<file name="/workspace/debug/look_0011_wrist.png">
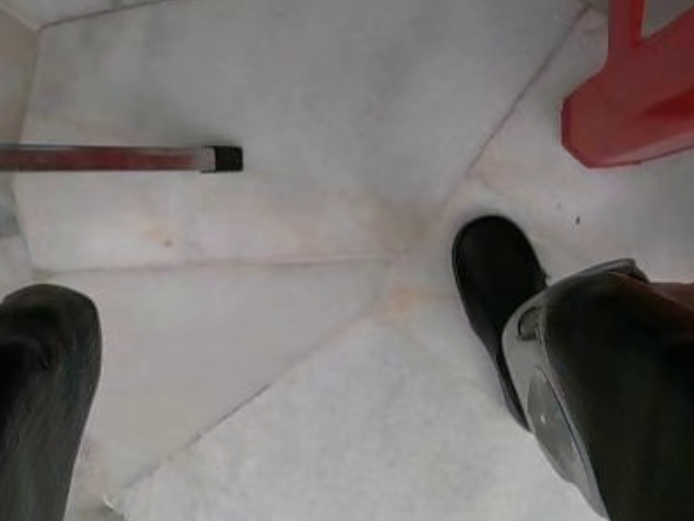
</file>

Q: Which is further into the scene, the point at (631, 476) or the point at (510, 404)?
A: the point at (510, 404)
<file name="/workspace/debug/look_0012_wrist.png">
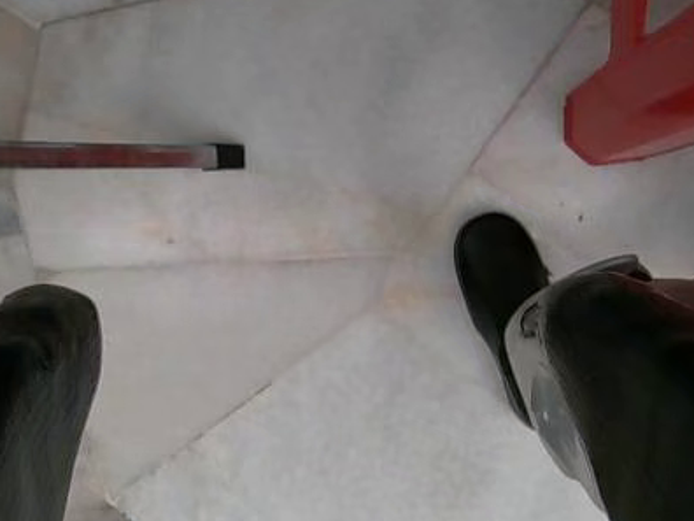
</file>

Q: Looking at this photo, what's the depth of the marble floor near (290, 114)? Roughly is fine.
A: 623 mm
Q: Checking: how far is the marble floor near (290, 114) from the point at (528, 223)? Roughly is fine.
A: 223 mm
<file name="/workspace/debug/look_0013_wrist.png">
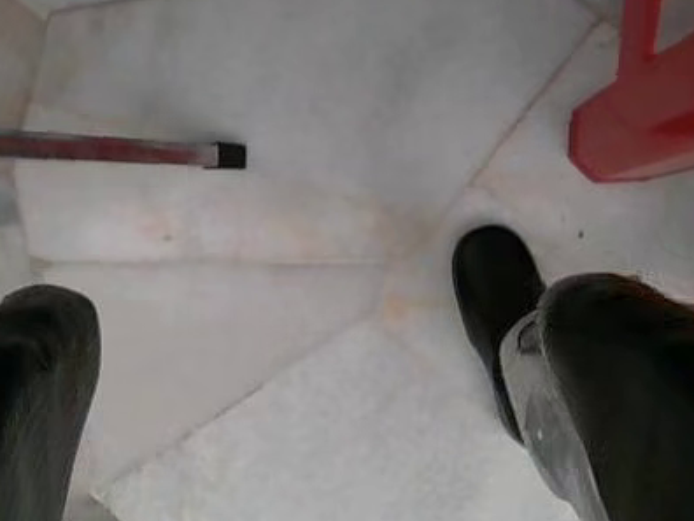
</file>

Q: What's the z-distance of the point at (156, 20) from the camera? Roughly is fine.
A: 625 mm
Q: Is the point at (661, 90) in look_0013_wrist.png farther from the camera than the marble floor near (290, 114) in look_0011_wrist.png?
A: no
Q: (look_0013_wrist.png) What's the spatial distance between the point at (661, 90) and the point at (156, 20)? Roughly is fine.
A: 417 mm
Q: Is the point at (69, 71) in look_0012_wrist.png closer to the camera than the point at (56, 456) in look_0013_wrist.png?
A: no
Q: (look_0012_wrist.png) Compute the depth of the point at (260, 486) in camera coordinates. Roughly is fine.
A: 659 mm
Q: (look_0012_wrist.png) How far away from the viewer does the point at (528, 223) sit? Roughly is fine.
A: 617 mm
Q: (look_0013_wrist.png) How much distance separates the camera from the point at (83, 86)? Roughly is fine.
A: 636 mm
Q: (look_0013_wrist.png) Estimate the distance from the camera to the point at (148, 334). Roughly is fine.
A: 654 mm
